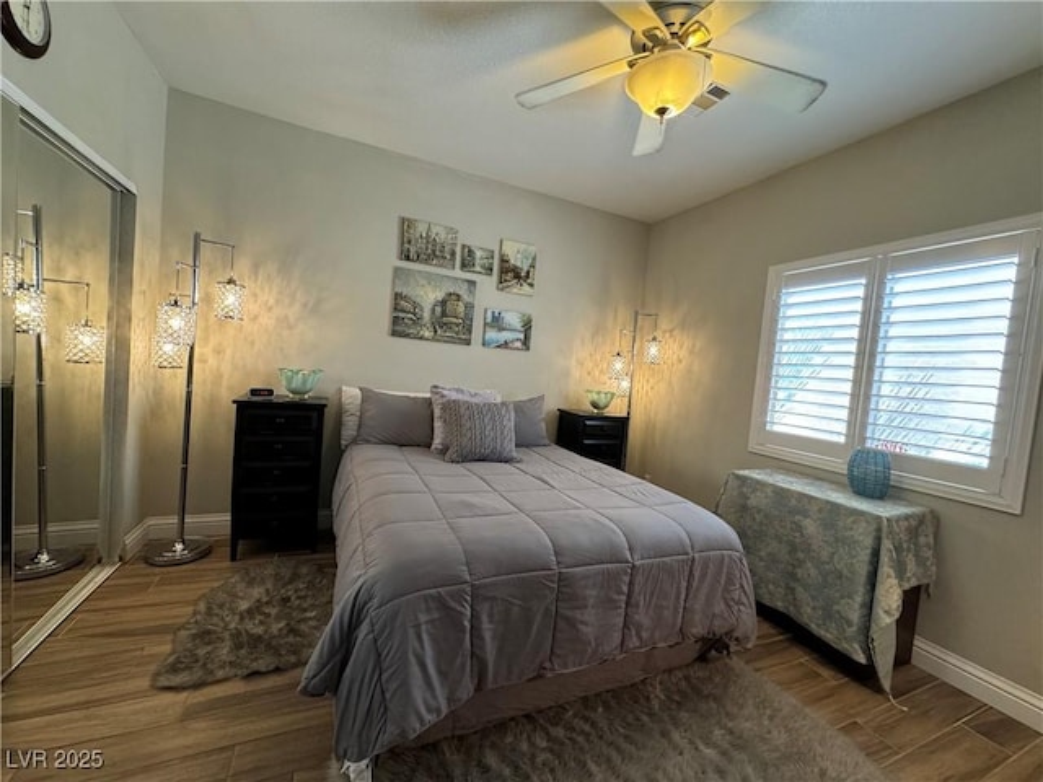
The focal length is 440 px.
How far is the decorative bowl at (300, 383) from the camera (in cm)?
277.7
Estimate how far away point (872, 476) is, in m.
2.198
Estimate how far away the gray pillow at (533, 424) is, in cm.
318.0
